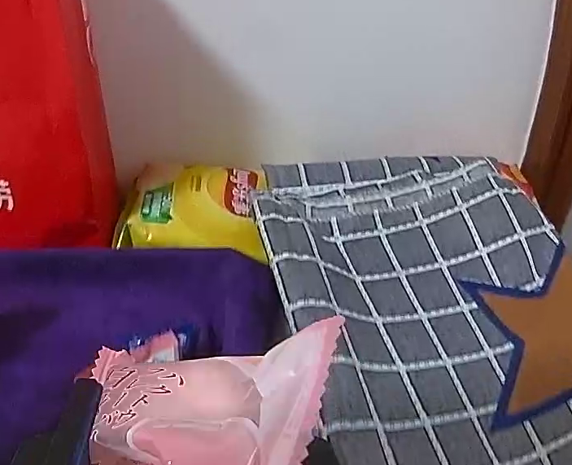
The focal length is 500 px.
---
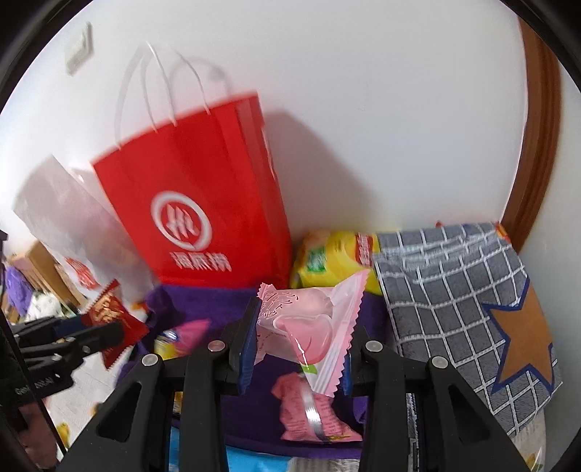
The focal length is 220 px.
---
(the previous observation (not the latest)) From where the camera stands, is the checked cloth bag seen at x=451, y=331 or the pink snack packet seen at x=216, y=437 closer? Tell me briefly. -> The pink snack packet, by the look of it.
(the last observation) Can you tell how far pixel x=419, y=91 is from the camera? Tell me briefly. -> 21.0cm or so.
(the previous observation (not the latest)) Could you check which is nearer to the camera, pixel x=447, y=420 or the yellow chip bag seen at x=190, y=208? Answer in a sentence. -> Pixel x=447, y=420 is closer.
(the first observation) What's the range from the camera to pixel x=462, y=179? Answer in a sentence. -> I'd say 42.5cm.
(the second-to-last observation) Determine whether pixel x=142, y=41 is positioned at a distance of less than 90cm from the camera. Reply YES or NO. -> YES
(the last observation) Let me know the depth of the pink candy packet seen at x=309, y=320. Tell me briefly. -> Maybe 9.1cm.
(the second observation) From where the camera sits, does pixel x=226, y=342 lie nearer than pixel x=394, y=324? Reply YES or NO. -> YES
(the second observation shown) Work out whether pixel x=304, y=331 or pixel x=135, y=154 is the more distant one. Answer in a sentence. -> Pixel x=135, y=154 is further.
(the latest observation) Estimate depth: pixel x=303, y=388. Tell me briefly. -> Roughly 18.4cm from the viewpoint.
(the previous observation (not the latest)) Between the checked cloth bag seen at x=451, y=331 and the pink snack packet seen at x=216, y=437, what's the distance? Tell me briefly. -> 29.5cm or so.
